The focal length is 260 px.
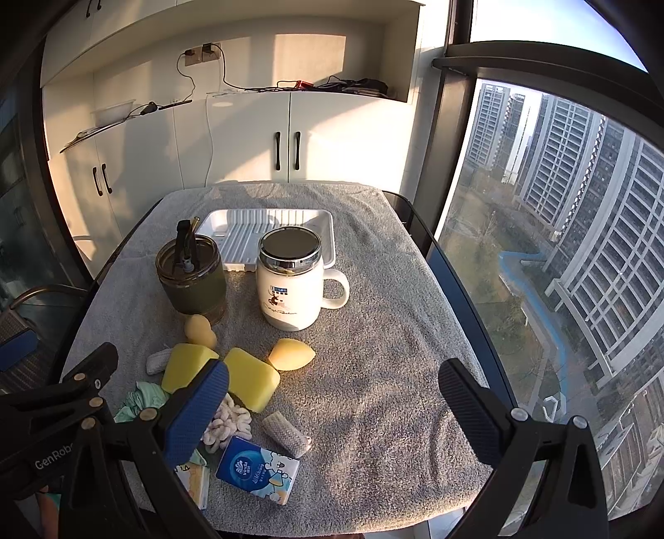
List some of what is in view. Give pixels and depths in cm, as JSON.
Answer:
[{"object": "grey roll", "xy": [286, 433], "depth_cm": 22.4}, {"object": "blue tissue pack", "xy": [257, 469], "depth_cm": 18.9}]

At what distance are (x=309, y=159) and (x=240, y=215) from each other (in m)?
0.358

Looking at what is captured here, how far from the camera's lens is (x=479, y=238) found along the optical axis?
2.975 ft

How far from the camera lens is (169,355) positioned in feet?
0.879

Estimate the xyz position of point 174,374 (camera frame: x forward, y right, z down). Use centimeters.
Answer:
(24.4, -18.5, 10.1)

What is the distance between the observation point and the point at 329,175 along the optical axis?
78.6 cm

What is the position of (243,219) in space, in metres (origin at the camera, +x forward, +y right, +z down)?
(0.526, -0.197, -0.152)

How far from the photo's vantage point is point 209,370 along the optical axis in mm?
92

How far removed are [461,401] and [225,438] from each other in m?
0.219

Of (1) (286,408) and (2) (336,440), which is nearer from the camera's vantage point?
(2) (336,440)

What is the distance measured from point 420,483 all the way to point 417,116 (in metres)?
0.908

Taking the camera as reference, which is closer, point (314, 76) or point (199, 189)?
point (199, 189)

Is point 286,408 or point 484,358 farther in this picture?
point 484,358

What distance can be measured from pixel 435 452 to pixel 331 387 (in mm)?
150

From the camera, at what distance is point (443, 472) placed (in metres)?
0.212

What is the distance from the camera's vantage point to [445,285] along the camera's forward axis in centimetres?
44.6

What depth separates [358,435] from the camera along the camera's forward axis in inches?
9.75

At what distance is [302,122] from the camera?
64.9 cm
